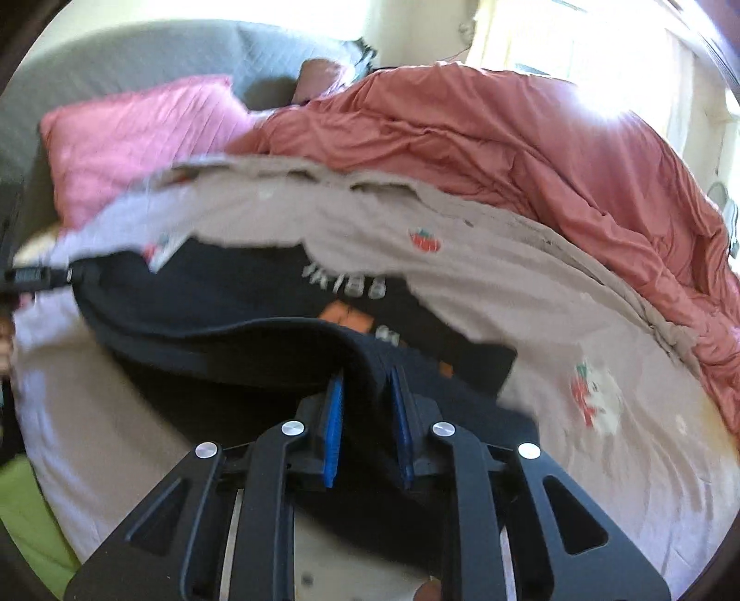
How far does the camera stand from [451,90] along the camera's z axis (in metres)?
0.436

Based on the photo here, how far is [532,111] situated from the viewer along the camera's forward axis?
382mm

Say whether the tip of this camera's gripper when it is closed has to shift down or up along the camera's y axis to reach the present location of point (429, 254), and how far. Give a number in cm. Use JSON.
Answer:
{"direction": "up", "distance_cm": 10.3}

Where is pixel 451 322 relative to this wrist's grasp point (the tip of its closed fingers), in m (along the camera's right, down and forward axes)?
(0.086, -0.018, 0.154)

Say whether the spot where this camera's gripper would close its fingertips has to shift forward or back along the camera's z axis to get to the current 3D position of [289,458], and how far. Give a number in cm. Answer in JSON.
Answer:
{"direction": "back", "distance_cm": 6.3}

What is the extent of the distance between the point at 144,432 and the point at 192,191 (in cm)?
51.4

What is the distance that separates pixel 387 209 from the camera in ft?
1.519

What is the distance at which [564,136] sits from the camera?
1.223ft

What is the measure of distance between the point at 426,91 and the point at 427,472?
65.1 cm

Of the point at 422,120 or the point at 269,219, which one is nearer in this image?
the point at 269,219

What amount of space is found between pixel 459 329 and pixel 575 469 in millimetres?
180

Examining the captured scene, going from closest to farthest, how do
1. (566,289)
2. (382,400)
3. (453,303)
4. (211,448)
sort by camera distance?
(211,448) → (382,400) → (453,303) → (566,289)

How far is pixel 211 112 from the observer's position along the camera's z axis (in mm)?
605

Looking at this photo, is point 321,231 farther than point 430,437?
Yes

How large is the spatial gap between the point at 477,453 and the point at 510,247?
0.415m

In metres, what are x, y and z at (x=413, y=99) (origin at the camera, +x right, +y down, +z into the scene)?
(0.101, -0.447, 0.494)

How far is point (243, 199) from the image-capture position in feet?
1.513

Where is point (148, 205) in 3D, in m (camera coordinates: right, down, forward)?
(-0.455, -0.206, 0.435)

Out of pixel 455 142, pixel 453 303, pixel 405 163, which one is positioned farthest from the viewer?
pixel 405 163

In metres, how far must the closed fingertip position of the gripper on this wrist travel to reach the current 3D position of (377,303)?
0.158

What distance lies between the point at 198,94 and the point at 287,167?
0.510m

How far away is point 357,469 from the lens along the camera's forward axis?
0.128 m

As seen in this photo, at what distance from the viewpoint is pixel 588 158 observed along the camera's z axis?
373 millimetres

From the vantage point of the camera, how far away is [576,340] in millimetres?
251

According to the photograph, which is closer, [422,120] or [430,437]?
[430,437]

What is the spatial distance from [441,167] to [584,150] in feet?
1.028

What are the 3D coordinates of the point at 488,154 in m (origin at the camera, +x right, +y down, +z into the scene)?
(0.242, -0.300, 0.473)
